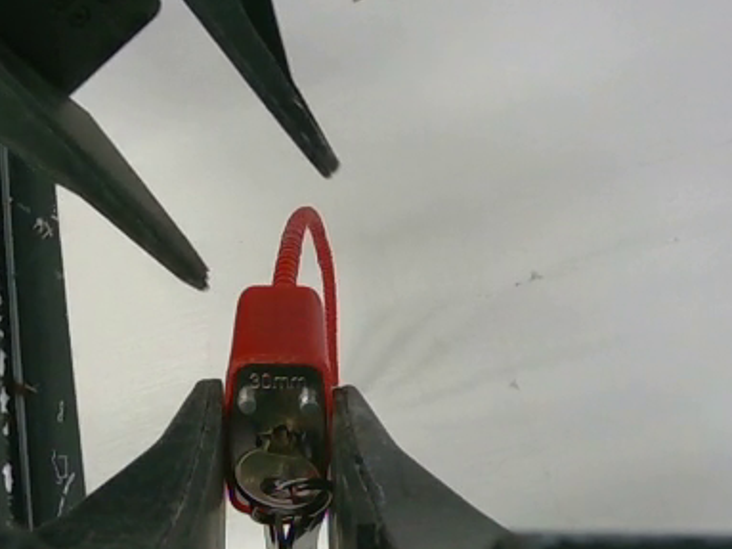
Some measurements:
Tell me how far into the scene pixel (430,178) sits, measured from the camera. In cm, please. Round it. roughly 44 centimeters
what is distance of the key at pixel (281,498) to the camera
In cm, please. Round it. roughly 12 centimeters
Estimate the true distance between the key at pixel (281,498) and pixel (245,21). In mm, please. roughly 102 millimeters
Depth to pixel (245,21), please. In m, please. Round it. roughly 0.16 meters
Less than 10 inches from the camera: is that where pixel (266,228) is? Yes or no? no
